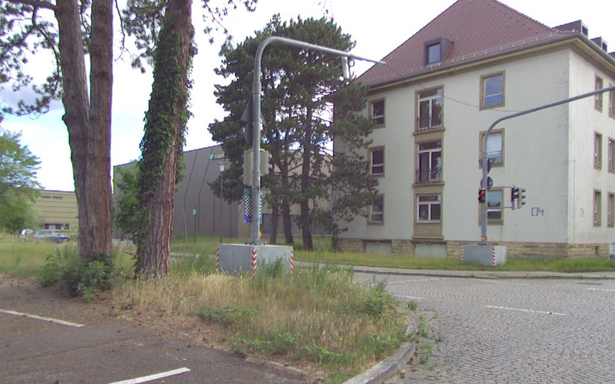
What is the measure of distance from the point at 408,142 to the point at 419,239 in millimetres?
6589

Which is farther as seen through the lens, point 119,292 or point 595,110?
point 595,110

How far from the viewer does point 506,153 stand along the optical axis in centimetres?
3291

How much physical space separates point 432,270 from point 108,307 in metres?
16.0

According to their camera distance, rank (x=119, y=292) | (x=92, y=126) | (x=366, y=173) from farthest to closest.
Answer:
1. (x=366, y=173)
2. (x=92, y=126)
3. (x=119, y=292)

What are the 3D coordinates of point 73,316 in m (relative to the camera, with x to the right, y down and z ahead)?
(-3.55, 1.81, 7.23)

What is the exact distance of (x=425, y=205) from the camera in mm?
38578

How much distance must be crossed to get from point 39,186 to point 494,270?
2976cm

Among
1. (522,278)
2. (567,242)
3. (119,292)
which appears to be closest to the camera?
(119,292)

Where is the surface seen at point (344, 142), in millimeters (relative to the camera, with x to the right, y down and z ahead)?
(2746, -3680, 41208)

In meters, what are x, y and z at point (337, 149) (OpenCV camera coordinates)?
(2.26, -3.23, 41.63)

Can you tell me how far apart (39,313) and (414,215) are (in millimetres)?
31648

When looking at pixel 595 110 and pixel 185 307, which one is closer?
pixel 185 307

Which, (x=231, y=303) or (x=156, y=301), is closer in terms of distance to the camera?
(x=231, y=303)

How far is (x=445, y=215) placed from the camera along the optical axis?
35.2 m

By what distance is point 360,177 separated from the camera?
36.1m

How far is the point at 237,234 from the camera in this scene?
4932 centimetres

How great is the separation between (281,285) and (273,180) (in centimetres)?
2371

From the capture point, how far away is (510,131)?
3286cm

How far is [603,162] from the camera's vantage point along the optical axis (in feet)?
115

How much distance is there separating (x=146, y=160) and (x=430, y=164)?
2877 cm

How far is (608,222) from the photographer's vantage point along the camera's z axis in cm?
3531

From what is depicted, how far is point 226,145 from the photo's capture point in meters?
35.4
